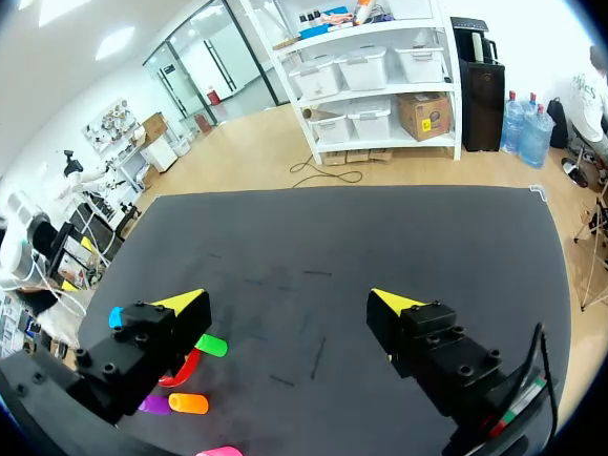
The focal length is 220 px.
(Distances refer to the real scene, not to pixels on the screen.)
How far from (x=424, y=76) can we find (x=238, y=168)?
75.51 inches

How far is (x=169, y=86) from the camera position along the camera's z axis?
10.500ft

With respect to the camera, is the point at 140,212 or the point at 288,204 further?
the point at 140,212

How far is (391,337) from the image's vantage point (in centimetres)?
8.2

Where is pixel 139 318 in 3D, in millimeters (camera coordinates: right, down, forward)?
(-57, 33, 58)

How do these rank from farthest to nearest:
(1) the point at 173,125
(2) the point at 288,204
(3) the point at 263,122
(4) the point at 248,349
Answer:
(1) the point at 173,125 > (3) the point at 263,122 > (2) the point at 288,204 > (4) the point at 248,349

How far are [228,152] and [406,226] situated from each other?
272.4cm

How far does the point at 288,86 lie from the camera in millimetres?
1249

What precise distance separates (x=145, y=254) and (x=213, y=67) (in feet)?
13.530

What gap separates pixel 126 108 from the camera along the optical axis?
2684 mm

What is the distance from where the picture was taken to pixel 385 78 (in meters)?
1.005

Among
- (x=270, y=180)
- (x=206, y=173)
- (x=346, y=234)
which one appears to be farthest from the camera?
(x=206, y=173)

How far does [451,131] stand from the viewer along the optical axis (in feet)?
3.754

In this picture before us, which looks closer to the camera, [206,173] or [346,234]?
[346,234]

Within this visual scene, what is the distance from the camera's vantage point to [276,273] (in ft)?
1.136

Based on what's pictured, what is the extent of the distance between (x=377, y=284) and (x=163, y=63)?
501.8cm

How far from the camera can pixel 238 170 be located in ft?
7.123

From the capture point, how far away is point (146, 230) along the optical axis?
62.2cm

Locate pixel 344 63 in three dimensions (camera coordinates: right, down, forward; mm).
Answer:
(241, -919, 983)

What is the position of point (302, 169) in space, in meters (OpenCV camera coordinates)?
(-0.007, -0.470, 1.754)

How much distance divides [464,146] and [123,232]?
12.766ft

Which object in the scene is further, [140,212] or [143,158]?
[143,158]

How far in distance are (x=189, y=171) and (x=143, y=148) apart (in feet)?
4.882
